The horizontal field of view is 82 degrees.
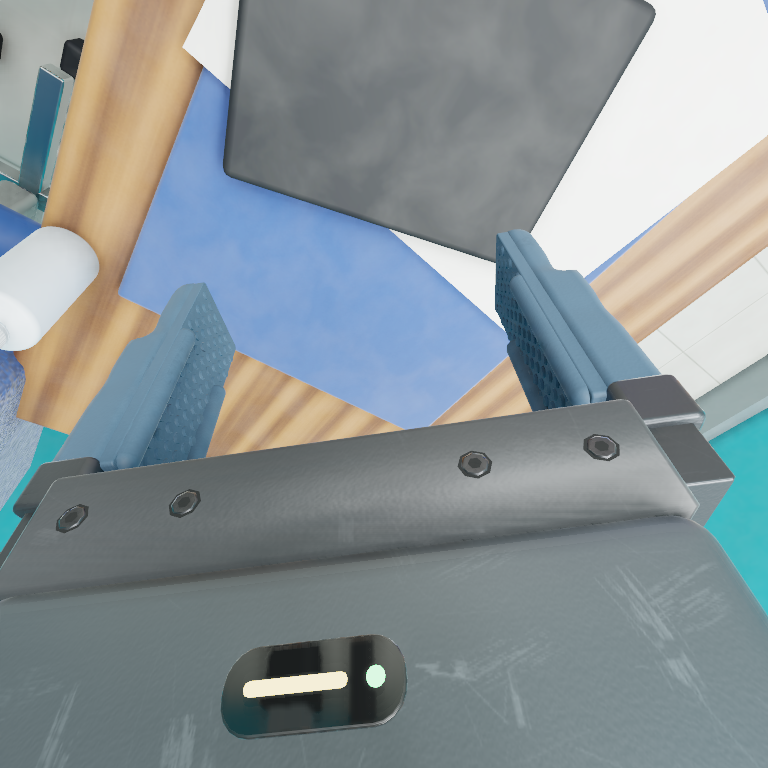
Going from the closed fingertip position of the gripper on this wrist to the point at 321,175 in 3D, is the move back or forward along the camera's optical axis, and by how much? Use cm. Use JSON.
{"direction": "forward", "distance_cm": 16.3}

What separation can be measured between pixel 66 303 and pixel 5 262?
4.3 cm

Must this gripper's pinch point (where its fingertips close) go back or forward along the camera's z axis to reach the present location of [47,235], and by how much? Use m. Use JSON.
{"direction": "forward", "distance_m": 0.191}

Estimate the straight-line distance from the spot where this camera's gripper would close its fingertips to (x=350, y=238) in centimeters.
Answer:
23.3

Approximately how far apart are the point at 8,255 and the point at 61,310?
48 millimetres

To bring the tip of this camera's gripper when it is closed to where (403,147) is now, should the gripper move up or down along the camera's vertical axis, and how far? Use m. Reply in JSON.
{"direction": "up", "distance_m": 0.134}

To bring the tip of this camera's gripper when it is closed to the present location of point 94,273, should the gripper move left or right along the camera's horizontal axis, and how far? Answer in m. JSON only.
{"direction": "left", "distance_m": 0.237}

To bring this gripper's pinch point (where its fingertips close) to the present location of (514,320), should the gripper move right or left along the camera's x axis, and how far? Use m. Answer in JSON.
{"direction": "right", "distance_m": 0.048}

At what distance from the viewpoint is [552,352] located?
0.310 ft

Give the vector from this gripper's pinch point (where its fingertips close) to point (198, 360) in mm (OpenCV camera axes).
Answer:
(-46, 24, -19)

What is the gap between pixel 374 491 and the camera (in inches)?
2.43

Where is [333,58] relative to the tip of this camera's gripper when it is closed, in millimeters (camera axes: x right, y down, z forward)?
(-21, -170, 119)

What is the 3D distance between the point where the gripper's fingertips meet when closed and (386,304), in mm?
262

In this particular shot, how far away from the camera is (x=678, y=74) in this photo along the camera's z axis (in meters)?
0.296

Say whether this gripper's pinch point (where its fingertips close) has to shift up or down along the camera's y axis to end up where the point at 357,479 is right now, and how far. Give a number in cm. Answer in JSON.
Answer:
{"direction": "down", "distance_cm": 4.5}

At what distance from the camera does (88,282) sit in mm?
365

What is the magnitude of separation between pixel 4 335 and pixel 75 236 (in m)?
0.111

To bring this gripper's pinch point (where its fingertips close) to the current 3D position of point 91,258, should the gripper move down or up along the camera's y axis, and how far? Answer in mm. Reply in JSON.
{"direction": "up", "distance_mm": 74}

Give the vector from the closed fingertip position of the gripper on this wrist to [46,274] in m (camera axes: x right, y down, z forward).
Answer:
(-0.235, -0.049, 0.167)

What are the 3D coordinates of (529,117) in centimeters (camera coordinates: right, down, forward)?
(9.9, -18.1, 29.6)
